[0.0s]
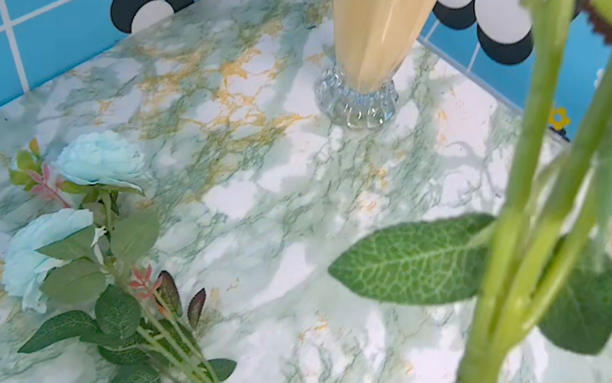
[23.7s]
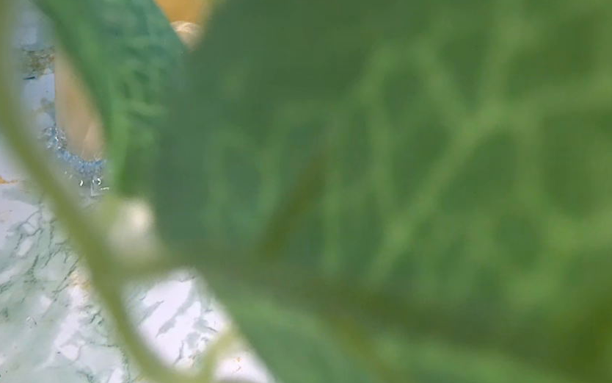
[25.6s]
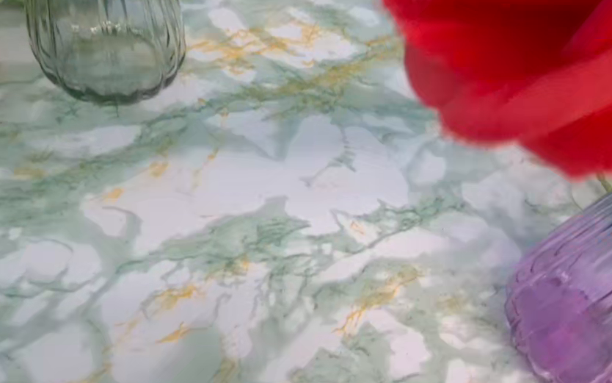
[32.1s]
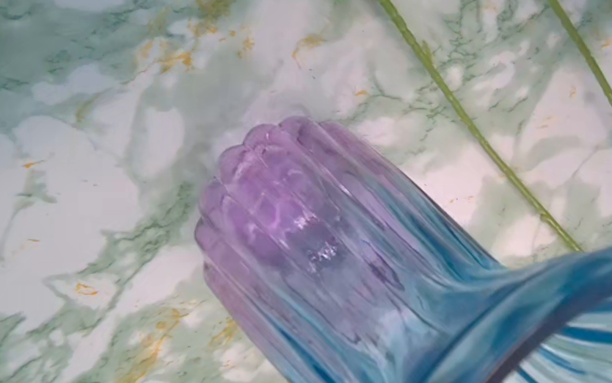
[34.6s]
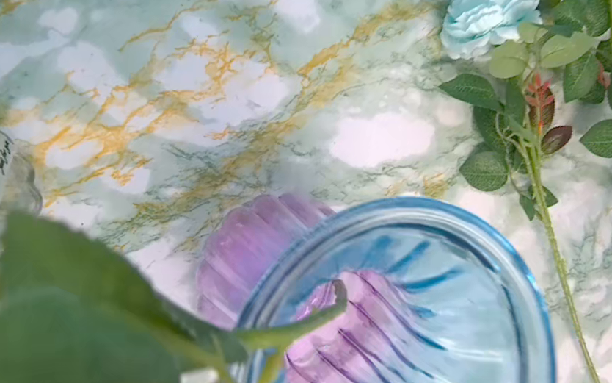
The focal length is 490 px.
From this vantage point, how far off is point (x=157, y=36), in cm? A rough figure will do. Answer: 33 centimeters.
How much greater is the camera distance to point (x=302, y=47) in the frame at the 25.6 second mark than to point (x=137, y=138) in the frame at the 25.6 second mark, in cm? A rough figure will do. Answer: 9 centimeters.
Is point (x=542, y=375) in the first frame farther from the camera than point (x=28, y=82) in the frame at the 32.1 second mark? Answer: Yes.
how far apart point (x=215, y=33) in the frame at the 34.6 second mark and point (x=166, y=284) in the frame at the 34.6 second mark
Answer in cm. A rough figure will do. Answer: 16 centimeters.
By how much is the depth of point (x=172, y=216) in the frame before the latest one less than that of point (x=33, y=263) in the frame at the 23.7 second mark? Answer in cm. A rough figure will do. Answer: 18 centimeters.
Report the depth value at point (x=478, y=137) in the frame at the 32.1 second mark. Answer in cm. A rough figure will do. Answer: 30 centimeters.
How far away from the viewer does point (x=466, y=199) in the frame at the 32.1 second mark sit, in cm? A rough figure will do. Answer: 30 centimeters.
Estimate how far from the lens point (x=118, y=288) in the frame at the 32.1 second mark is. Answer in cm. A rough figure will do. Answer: 30 centimeters.
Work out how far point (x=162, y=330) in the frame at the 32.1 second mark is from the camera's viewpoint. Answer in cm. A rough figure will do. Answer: 30 centimeters.
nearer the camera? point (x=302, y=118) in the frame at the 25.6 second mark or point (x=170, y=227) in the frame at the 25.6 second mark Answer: Point (x=170, y=227) in the frame at the 25.6 second mark.
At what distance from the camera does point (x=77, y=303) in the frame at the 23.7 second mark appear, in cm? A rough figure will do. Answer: 47 centimeters.
